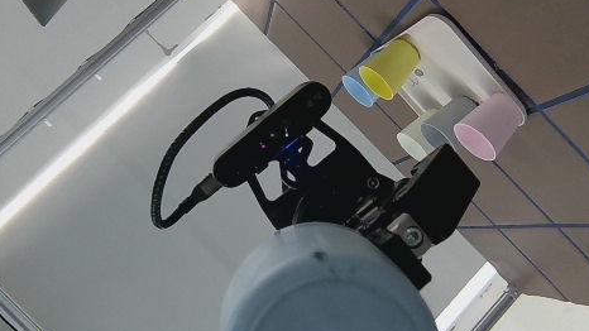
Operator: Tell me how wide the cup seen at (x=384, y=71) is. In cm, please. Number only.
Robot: 6.8
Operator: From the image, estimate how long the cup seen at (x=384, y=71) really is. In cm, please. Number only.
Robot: 10.3
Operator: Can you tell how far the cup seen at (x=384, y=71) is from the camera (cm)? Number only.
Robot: 97.9
